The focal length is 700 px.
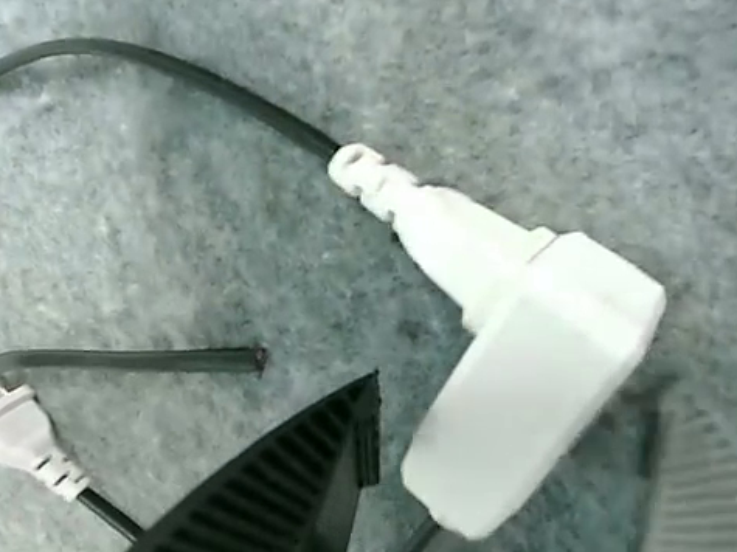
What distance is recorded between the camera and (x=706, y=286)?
0.114 m

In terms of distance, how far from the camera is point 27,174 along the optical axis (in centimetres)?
20.8

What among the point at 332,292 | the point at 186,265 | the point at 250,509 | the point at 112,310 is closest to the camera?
the point at 250,509

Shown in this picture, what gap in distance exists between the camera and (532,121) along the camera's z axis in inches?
4.80

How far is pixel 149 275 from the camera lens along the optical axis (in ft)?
0.627

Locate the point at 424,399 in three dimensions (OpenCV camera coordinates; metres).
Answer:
(0.012, 0.027, 0.153)

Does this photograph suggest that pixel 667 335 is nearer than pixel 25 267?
Yes

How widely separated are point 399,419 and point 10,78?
142 millimetres

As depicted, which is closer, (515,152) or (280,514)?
(280,514)

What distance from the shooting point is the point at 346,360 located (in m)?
0.162

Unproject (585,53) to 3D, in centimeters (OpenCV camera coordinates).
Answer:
(3.6, -3.7, 11.4)

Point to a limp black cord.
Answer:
(228, 87)

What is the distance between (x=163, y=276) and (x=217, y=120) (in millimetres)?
49

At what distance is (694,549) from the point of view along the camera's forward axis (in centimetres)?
7.9

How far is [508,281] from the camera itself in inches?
4.15

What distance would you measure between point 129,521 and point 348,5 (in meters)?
0.179

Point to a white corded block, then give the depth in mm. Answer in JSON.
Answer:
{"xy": [537, 363], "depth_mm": 103}

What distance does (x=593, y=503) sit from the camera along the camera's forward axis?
5.44 inches
